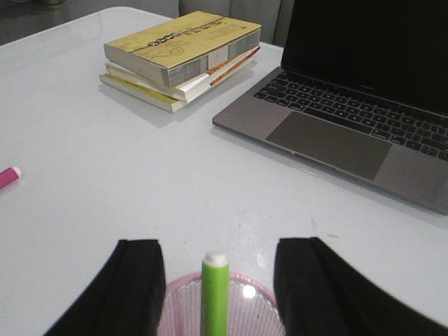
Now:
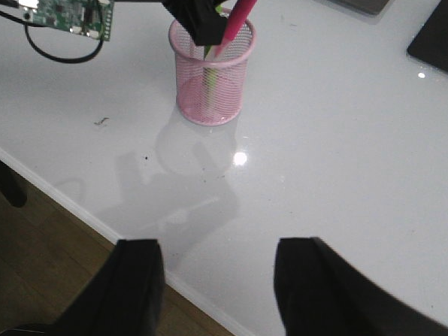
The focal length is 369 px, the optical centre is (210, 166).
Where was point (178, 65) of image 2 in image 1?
out of view
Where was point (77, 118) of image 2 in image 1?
out of view
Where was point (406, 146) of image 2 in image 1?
out of view
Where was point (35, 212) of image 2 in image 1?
out of view
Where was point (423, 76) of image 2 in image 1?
out of view
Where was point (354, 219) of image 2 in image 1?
out of view
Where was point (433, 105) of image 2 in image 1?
out of view
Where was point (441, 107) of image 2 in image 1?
out of view
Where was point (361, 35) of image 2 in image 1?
[439, 252]
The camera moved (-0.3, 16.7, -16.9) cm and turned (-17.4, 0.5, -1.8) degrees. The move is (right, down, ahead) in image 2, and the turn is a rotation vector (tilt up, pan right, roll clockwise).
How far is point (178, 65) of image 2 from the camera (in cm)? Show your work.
Same point in image 1: out of view, so can't triangulate
Depth by eye ≈ 38.0 cm
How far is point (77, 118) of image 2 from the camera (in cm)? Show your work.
Same point in image 1: out of view, so can't triangulate
Depth by eye ≈ 43.8 cm
